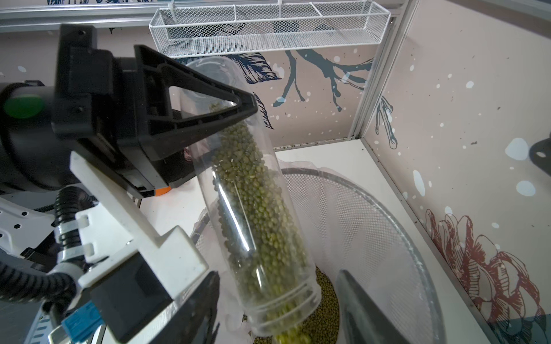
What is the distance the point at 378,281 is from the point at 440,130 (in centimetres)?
38.9

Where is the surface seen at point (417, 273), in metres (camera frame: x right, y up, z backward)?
(0.135, -0.093, -0.185)

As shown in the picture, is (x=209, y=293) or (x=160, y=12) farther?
(x=160, y=12)

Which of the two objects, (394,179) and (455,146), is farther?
(394,179)

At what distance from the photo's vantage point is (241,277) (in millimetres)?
122

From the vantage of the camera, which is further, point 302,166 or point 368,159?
point 368,159

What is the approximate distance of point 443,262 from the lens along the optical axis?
0.454 meters

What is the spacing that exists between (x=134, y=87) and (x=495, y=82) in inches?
20.61

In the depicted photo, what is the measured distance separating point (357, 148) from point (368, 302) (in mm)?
645

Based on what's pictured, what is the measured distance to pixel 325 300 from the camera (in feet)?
1.257

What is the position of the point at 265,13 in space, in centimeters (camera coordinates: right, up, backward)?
(-2.2, 30.0, -39.6)

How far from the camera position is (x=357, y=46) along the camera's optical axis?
0.526 meters

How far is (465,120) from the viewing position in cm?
39.1

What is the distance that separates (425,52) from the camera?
0.447 m

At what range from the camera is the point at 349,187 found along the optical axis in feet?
0.786

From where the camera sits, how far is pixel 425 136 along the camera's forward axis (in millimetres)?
480
